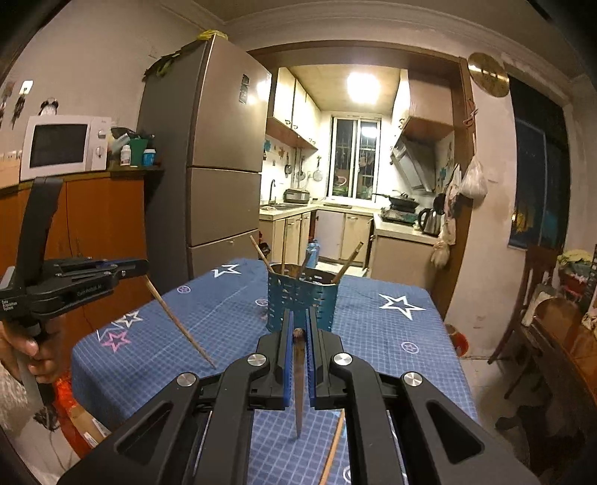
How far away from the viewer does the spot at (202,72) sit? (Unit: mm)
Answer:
717 mm.
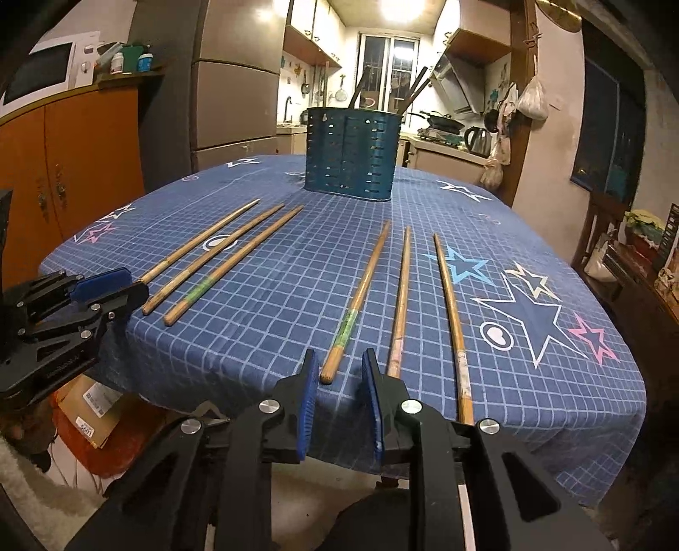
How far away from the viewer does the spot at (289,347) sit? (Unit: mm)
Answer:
141 mm.
